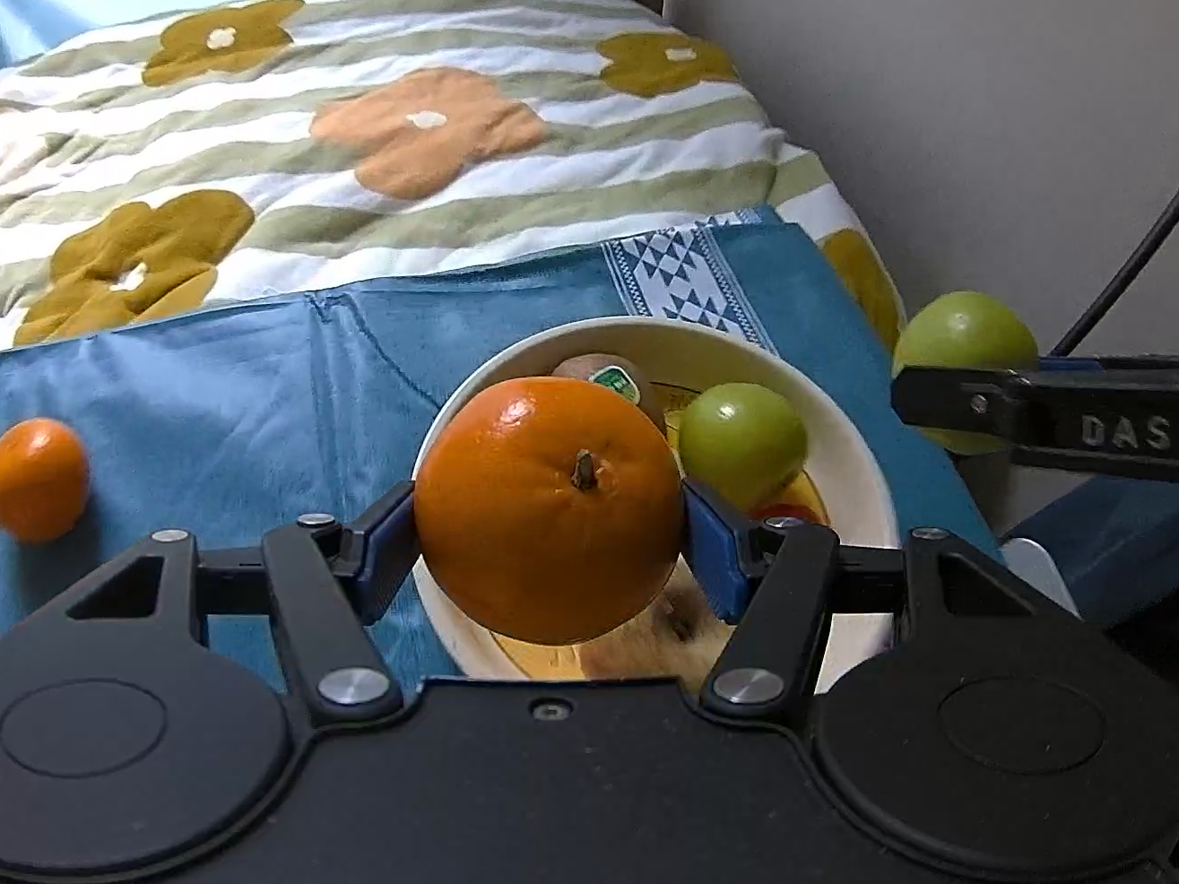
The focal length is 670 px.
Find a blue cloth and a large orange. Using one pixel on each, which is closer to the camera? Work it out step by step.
Blue cloth: at (221, 383), depth ≈ 30.9 cm
Large orange: at (549, 510), depth ≈ 11.5 cm
Comparison: 11.5 < 30.9
Closer: large orange
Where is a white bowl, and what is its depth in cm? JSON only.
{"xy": [853, 443], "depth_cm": 28.1}
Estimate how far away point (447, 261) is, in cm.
67.3
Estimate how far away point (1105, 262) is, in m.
0.570
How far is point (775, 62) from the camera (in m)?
1.070
